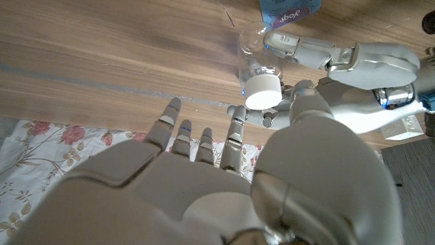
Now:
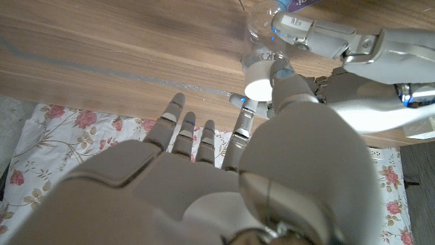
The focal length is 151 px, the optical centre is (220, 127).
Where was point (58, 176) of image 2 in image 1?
[40, 196]
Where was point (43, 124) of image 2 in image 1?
[25, 141]
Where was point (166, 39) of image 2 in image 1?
[161, 53]
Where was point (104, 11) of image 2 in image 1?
[100, 27]
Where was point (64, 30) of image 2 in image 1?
[57, 45]
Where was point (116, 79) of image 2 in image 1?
[108, 92]
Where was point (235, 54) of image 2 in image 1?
[226, 66]
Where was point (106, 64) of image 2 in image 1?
[98, 77]
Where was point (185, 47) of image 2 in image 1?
[179, 60]
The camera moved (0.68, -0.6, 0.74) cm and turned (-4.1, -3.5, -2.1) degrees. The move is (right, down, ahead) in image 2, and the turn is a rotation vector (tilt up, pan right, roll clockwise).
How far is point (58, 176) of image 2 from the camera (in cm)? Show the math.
In image 1: (40, 196)
Lens distortion: small, but non-square pixels can throw off triangulation
Estimated depth ≈ 45.9 cm
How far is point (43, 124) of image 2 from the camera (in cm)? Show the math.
In image 1: (25, 141)
Lens distortion: small
Without the rotation = (25, 141) rotated by (4.1, 3.5, 2.1) degrees = (48, 123)
Parallax in x = 48 - 43 = 5 px, too small to triangulate
Estimated depth ≈ 48.5 cm
